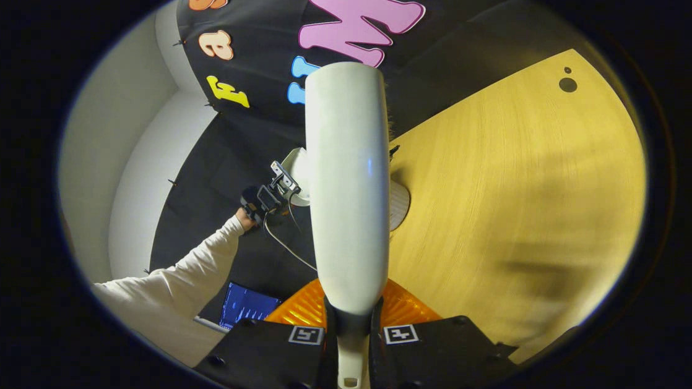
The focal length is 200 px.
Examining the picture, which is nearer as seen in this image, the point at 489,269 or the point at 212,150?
the point at 489,269

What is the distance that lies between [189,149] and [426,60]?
1875 millimetres

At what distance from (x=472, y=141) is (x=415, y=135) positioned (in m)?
0.386

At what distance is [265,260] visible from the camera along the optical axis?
4.145 feet

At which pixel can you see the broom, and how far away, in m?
[348, 183], 0.077 m

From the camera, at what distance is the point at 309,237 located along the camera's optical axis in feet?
4.359

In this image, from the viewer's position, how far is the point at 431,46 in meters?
0.395

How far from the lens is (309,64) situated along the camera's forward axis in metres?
0.666

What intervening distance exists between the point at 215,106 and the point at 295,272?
68.45 inches

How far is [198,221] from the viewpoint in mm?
1273

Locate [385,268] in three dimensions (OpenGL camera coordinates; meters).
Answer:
(0.020, -0.042, -0.091)

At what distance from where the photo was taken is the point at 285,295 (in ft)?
3.983

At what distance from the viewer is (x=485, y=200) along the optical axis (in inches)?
13.40

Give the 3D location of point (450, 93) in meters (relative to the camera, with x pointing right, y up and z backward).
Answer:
(0.363, 0.398, -0.537)

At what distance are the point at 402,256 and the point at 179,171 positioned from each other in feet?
6.031

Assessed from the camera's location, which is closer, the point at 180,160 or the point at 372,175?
the point at 372,175

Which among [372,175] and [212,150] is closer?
[372,175]

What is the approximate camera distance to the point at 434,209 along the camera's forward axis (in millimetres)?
500
